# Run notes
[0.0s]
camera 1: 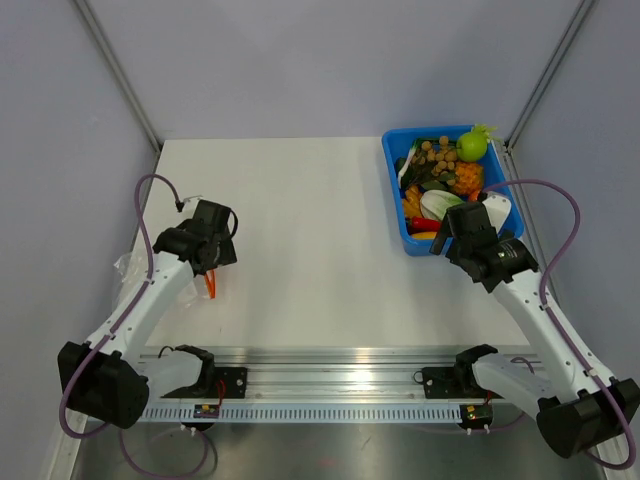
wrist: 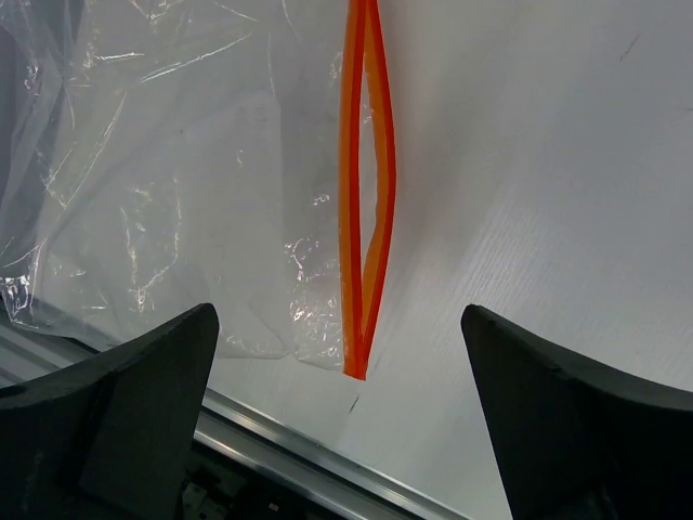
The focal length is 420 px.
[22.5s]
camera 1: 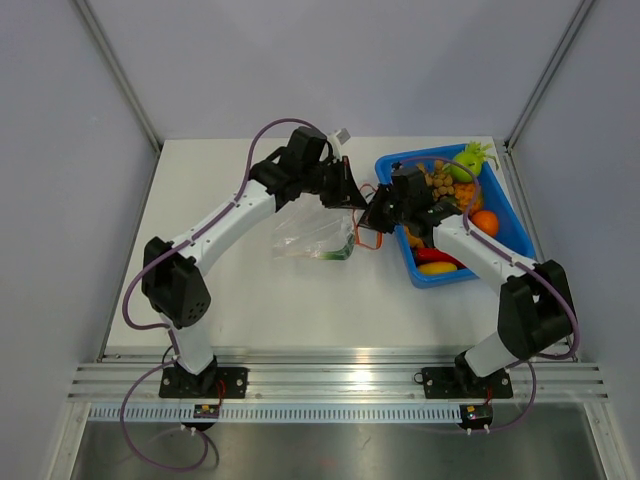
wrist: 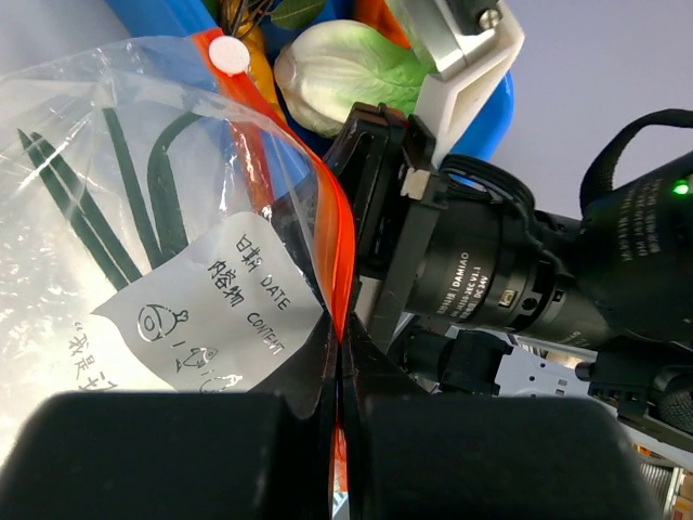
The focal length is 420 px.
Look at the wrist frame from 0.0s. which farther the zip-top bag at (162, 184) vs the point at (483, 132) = the zip-top bag at (162, 184)
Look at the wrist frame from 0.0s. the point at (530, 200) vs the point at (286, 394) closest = the point at (530, 200)
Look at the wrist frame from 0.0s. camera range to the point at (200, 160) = 29.1 centimeters
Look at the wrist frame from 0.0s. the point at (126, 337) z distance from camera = 33.3 centimeters
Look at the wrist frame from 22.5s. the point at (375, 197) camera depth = 14.7 centimeters
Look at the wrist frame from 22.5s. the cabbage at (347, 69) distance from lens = 34.0 centimeters
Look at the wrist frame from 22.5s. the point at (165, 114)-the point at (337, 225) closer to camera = the point at (337, 225)
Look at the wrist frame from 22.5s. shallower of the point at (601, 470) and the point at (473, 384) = the point at (601, 470)
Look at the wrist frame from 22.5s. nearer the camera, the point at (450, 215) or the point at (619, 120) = the point at (450, 215)
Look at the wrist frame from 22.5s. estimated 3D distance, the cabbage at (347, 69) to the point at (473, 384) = 35.3 centimeters
